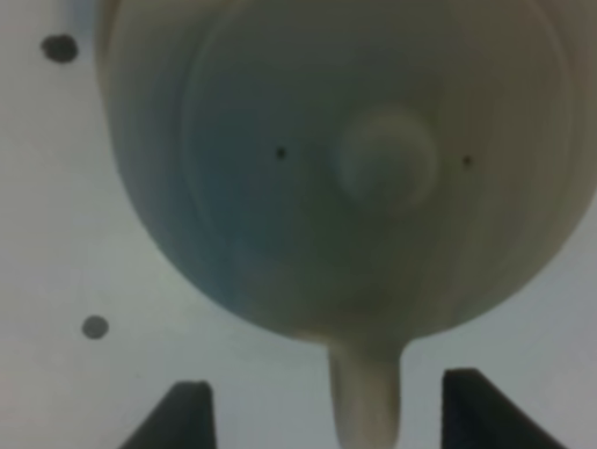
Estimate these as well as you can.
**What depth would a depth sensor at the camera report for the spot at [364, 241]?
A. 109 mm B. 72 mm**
A.

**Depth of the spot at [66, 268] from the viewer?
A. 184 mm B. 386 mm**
A.

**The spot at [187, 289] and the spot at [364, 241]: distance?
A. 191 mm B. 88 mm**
B.

